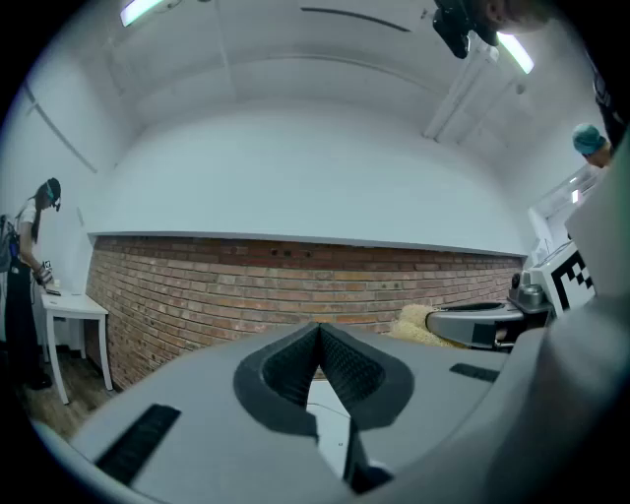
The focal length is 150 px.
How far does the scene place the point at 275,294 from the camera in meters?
0.751

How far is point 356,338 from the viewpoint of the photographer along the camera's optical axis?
79mm

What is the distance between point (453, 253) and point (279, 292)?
4.315ft

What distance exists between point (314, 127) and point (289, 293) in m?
1.249

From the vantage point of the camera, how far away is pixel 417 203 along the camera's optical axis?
2.798 ft

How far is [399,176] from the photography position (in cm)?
90.2

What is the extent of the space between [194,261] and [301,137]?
1.121 m

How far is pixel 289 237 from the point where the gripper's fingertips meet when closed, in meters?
0.655

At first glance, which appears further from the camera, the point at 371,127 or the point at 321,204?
the point at 371,127

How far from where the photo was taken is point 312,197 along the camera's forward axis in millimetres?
785

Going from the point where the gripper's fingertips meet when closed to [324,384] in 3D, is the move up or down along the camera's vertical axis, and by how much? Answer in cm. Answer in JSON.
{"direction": "down", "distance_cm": 52.7}

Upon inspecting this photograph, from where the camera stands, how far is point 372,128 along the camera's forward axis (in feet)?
3.499

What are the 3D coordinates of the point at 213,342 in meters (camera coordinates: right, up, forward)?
(-0.559, -0.496, 0.633)

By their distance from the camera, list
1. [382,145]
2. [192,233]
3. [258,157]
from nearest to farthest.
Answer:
[192,233] → [258,157] → [382,145]

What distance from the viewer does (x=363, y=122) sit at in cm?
108.6

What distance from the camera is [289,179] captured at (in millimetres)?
811

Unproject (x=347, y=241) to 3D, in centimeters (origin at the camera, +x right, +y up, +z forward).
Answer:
(16.4, 4.6, 76.6)

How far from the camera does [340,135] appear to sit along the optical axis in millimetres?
984

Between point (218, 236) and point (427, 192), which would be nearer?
point (218, 236)

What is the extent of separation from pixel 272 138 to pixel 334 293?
3.785ft

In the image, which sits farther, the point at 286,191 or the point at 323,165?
the point at 323,165

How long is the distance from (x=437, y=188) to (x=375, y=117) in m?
0.957

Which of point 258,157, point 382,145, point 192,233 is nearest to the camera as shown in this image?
point 192,233

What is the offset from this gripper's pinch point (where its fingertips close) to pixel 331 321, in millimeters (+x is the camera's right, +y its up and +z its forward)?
(68, -319, 622)

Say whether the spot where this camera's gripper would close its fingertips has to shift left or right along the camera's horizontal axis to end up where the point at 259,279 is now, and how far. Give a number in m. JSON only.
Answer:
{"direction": "left", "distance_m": 0.318}

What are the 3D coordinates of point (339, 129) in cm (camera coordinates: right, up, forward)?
(18.3, 98.9, 101.1)

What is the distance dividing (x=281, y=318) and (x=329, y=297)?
0.274 meters
